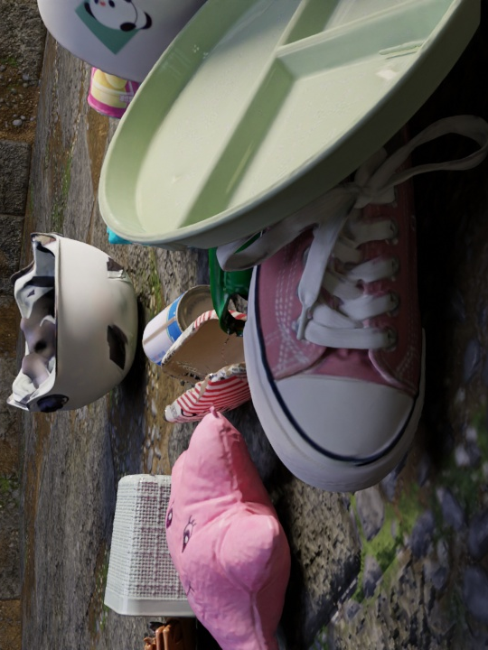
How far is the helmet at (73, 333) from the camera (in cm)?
105.7
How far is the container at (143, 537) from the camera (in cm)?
70.5
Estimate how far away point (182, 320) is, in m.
0.715
